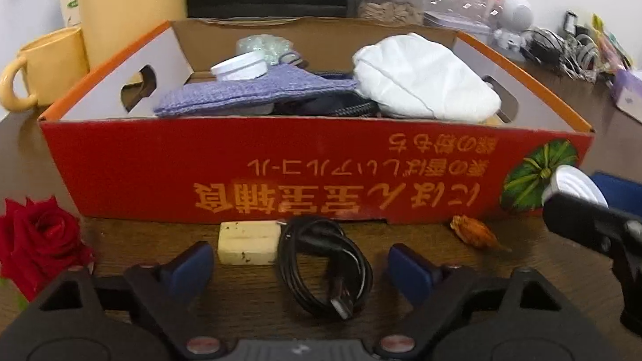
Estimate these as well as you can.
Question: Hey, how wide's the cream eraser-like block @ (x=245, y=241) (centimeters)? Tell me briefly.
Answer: Just about 2.9 centimetres.

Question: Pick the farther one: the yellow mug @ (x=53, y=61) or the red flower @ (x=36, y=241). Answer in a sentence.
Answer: The yellow mug is deeper.

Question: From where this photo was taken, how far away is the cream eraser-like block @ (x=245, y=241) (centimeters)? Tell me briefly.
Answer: Estimated at 15.7 centimetres.

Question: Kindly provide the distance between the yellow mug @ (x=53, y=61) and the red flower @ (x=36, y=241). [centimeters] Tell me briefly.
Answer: About 29.6 centimetres.

